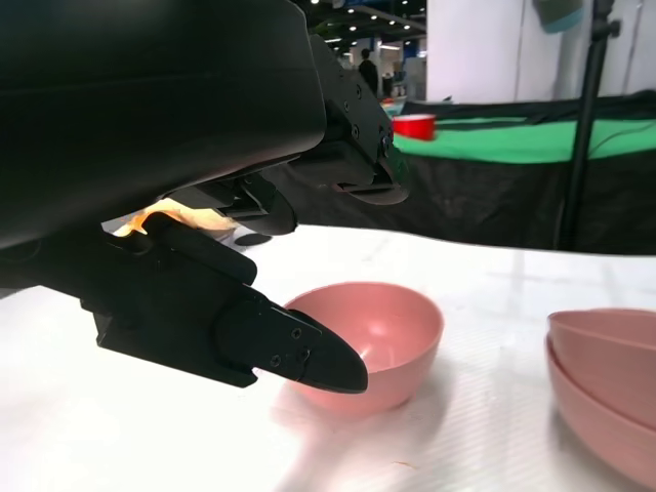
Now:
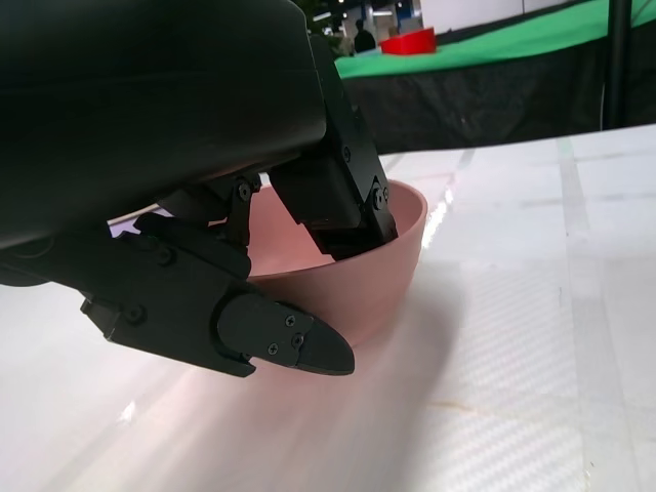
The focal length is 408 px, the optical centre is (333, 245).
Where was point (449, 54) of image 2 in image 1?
[445, 145]
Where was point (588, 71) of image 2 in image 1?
[553, 184]
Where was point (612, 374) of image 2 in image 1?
[502, 459]
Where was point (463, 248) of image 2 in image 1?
hidden
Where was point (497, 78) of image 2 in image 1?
[480, 174]
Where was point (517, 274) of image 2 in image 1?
[461, 375]
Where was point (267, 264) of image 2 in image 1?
hidden
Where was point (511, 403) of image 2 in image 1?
[442, 469]
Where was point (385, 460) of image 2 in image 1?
out of view
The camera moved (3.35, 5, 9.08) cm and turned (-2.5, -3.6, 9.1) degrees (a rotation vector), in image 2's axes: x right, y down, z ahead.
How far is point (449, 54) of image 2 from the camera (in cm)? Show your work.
Same point in image 1: (445, 145)
Lens distortion: small
With the camera's turn undone = (445, 145) rotated by (2.5, 3.6, -9.1) degrees = (455, 105)
Parallax in y = 105 - 54 = 51 px
Pixels from centre = 105 - 245 = -140 px
Depth = (focal length · move down - pixels from centre · move ahead) / parallax = (408 · 5 - (-140) · 9.08) / 51 = (2040 - (-1271.2)) / 51 = 3311.2 / 51 = 64.9 cm
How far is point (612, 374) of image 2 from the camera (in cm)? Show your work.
Same point in image 1: (502, 459)
Lens distortion: small
With the camera's turn undone = (502, 459) rotated by (2.5, 3.6, -9.1) degrees = (560, 412)
Parallax in x = 560 - 612 = -52 px
Pixels from centre = 560 - 333 = 227 px
Depth = (focal length · move right - pixels from centre · move ahead) / parallax = (408 · 3.35 - 227 · 9.08) / (-52) = (1366.8 - 2061.16) / (-52) = -694.36 / (-52) = 13.4 cm
